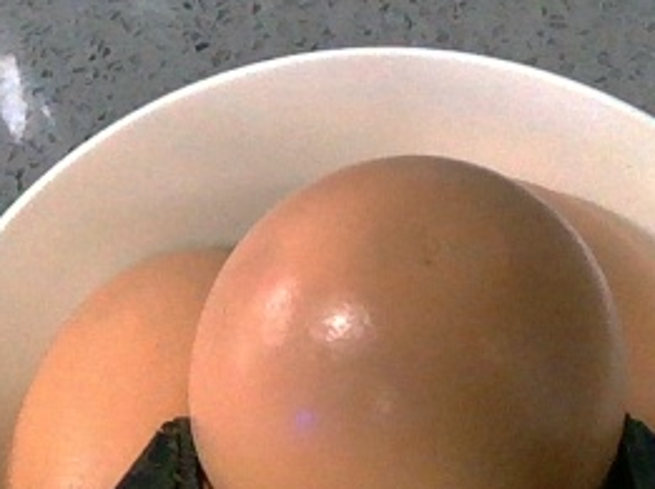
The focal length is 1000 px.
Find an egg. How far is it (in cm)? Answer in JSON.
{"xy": [410, 364], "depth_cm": 8.2}
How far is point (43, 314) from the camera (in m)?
0.136
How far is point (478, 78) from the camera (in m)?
0.143
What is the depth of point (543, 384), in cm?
8.4
